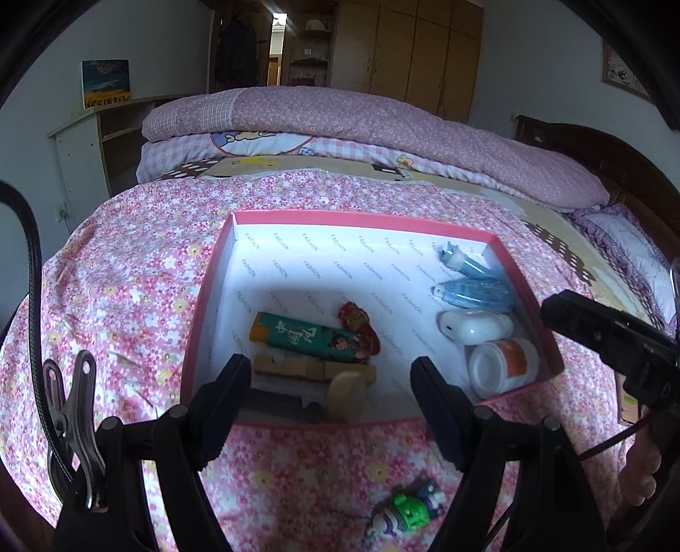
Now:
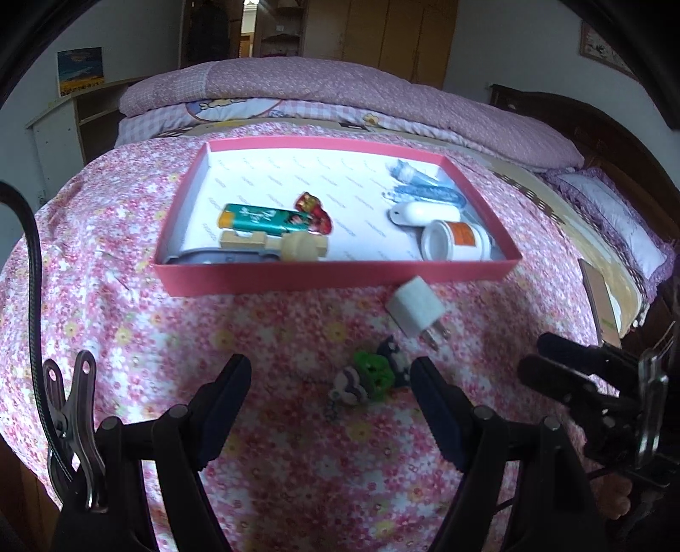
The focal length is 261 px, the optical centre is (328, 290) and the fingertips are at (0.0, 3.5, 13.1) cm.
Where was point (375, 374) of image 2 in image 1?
[412, 519]
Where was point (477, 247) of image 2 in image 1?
[527, 372]
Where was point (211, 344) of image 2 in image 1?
[251, 483]
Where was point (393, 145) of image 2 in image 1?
[442, 222]
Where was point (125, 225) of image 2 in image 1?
[140, 314]
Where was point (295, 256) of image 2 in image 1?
[344, 410]
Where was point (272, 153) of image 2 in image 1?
[309, 229]
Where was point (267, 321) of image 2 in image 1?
[309, 462]
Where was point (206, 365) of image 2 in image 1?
[246, 501]
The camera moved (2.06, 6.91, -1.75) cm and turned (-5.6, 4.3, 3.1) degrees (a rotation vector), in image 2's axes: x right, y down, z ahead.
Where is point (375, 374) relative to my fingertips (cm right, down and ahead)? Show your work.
Match in image 1: (412, 519)
Lens distortion: too large to triangulate
Depth by eye ≈ 12.6 cm
Right of the camera ≈ 2.4 cm
Down from the camera ≈ 4.3 cm
From the fingertips = (right, down, depth) - fingertips = (2.4, 4.3, 12.6) - (0.0, 3.5, 13.1) = (2.4, 0.8, -0.5) cm
Would the fingertips close on that exact spot? maybe
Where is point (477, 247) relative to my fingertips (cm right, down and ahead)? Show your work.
Match in image 1: (527, 372)
Lens distortion: too large to triangulate
Depth by eye ≈ 16.8 cm
Right of the camera ≈ 11.0 cm
Down from the camera ≈ -3.2 cm
From the fingertips = (right, down, depth) - fingertips = (11.0, -3.2, 16.8) - (0.0, 3.5, 13.1) = (11.0, -6.7, 3.7) cm
Would the fingertips close on that exact spot? no
